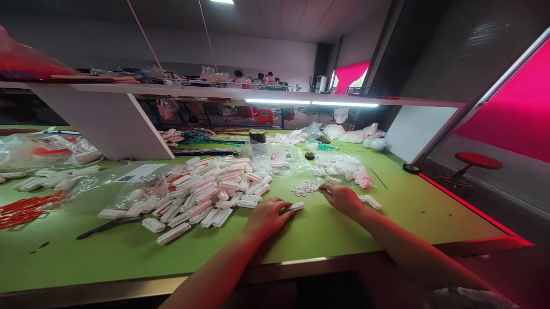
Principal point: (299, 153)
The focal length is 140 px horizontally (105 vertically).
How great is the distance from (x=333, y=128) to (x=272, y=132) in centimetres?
42.7

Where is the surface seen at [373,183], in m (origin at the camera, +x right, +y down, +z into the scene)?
(0.272, 0.148, 0.515)

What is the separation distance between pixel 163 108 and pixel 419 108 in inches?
110.21

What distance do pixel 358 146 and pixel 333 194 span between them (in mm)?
590

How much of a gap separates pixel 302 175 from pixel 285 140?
1.151 feet

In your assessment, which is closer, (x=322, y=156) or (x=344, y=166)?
(x=344, y=166)

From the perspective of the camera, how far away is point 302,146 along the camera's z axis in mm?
760

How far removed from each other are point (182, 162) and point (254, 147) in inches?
12.41

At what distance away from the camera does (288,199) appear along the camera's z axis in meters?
0.427

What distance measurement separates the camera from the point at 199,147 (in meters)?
0.702

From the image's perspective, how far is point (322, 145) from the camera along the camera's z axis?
2.600ft

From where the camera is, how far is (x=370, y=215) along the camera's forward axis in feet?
1.030

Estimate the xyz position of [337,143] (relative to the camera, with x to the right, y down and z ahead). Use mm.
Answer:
(234, -86, 861)

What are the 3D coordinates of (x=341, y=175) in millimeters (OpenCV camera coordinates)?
(168, 116, 556)

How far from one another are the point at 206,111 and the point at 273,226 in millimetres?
3527

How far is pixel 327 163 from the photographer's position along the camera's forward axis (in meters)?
0.538

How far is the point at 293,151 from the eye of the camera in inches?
24.42

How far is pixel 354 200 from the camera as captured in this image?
34.0 cm

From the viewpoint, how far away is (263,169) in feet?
1.657
